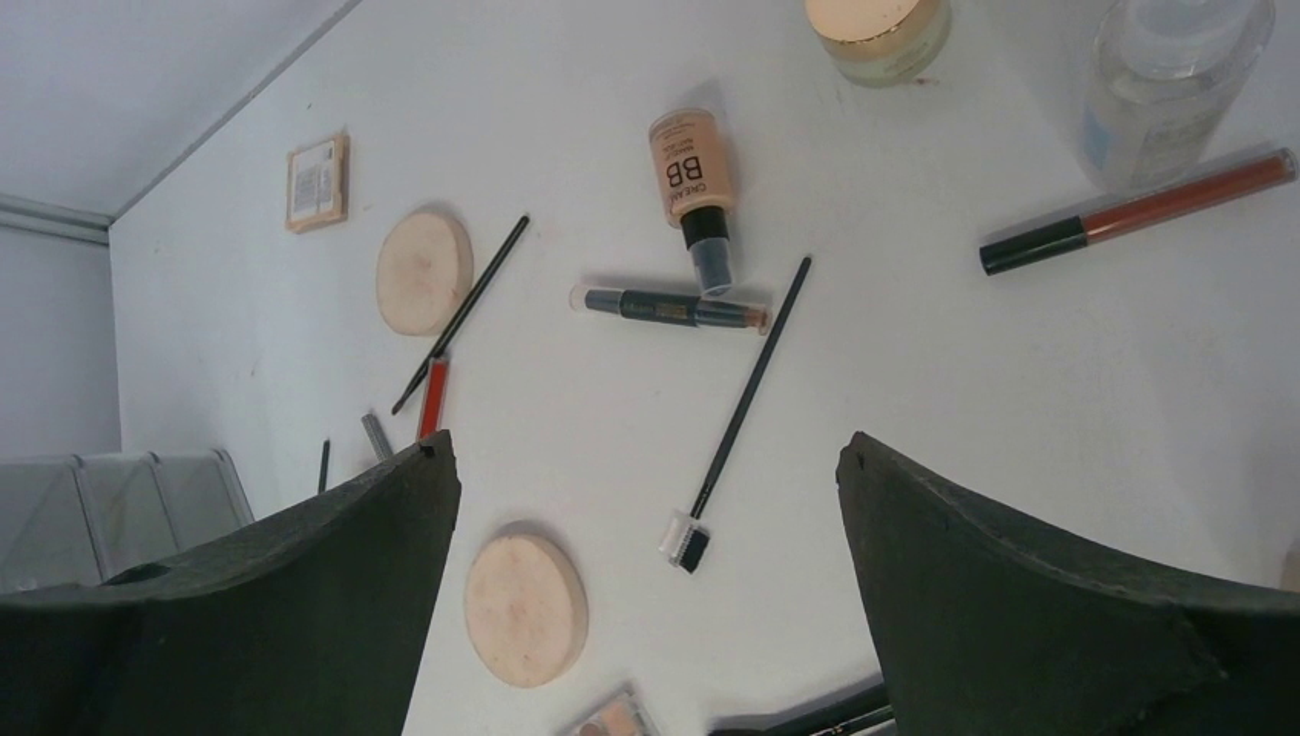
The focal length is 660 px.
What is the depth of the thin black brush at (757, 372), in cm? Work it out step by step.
Actual span ≈ 17.5 cm
Edges: (675, 564), (807, 257)
Span in pixels = √((807 - 675)² + (564 - 257)²) = 334 px
Distance from the camera = focal length × actual span / span in pixels = 660 × 17.5 / 334 = 34.6 cm
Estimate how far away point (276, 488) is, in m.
0.56
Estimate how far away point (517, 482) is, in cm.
41.8
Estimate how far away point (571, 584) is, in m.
0.38
